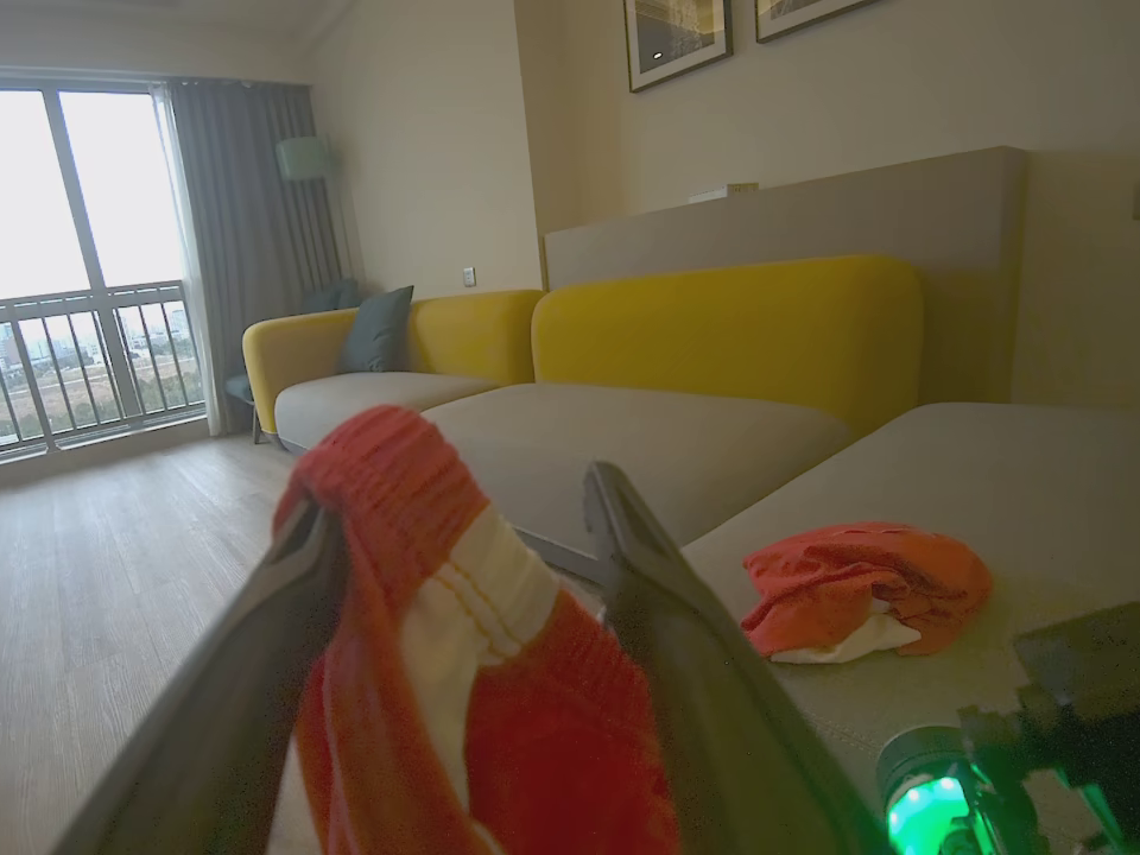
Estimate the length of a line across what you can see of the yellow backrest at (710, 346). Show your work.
Physical span ≈ 113.6 cm
Endpoints: (532, 346), (920, 346)
Span in pixels = 920 - 532 = 388 px
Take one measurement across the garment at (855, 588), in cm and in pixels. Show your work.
Physical span ≈ 19.6 cm
Endpoints: (758, 590), (990, 586)
Span in pixels = √((990 - 758)² + (590 - 586)²) = 232 px
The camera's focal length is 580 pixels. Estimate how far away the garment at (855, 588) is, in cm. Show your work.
Depth = focal length × physical span / span in pixels = 580 × 19.6 / 232 = 49.0 cm
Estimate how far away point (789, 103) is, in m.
1.85
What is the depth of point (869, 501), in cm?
78.1
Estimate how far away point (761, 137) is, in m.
1.93
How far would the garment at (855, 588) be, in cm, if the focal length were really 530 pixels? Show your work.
Depth = focal length × physical span / span in pixels = 530 × 19.6 / 232 = 44.8 cm
